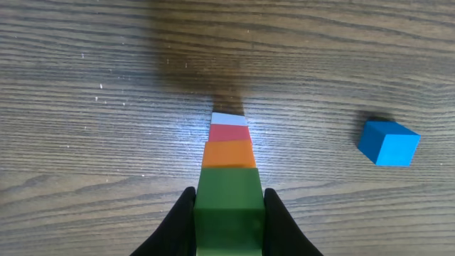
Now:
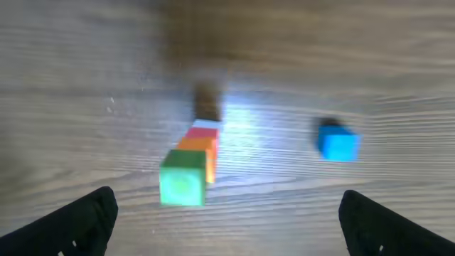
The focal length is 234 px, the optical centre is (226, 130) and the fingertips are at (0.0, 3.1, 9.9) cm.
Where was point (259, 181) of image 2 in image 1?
[285, 186]
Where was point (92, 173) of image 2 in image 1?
[76, 179]
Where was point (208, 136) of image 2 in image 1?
[242, 140]
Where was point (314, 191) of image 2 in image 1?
[349, 197]
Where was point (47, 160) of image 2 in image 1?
[15, 163]
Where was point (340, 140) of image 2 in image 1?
[397, 141]
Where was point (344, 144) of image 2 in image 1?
[401, 144]
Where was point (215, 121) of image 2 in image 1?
[235, 115]
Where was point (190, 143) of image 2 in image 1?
[220, 151]
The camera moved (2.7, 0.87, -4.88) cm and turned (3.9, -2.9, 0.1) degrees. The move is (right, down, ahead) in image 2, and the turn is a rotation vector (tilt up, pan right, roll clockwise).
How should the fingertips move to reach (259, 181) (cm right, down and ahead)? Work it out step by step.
Match in image 1: (285, 186)
Lens distortion: small
Corrected for the turn = (285, 186) rotated by (-3.9, 2.9, -0.1) degrees = (299, 204)
Shift in x = 299 − 259 = 40 px
Pixels from centre = 299 − 226 = 73 px
Depth = (focal length × move right − pixels from centre × move ahead) ÷ shift = (234 × 2.7 − 73 × (-4.88)) ÷ 40 = (631.8 − (-356.24)) ÷ 40 = 988.04 ÷ 40 = 24.7 cm
Right of the camera = (x − centre x) × depth ÷ focal length = (259 − 226) × 24.7 ÷ 234 = 3.5 cm
Down from the camera = (y − centre y) × depth ÷ focal length = (181 − 130) × 24.7 ÷ 234 = 5.4 cm
From the fingertips = (right, down, depth) − fingertips = (3.5, 5.4, 24.7) − (0.0, 3.1, 9.9) = (3.5, 2.3, 14.8) cm
Would closing now pinch that exact spot? no
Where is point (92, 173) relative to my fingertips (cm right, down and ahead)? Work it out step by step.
Match in image 1: (76, 179)
Lens distortion: small
Corrected for the turn = (76, 179) rotated by (-3.9, 2.9, -0.1) degrees = (90, 194)
Shift in y = 194 − 173 = 21 px
Pixels from centre = 194 − 130 = 64 px
Depth = (focal length × move down − pixels from centre × move ahead) ÷ shift = (234 × 0.87 − 64 × (-4.88)) ÷ 21 = (203.58 − (-312.32)) ÷ 21 = 515.9 ÷ 21 = 24.6 cm
Right of the camera = (x − centre x) × depth ÷ focal length = (92 − 226) × 24.6 ÷ 234 = -14.1 cm
Down from the camera = (y − centre y) × depth ÷ focal length = (173 − 130) × 24.6 ÷ 234 = 4.5 cm
From the fingertips = (right, down, depth) − fingertips = (-14.1, 4.5, 24.6) − (0.0, 3.1, 9.9) = (-14.1, 1.4, 14.7) cm
Would closing now pinch that exact spot? no
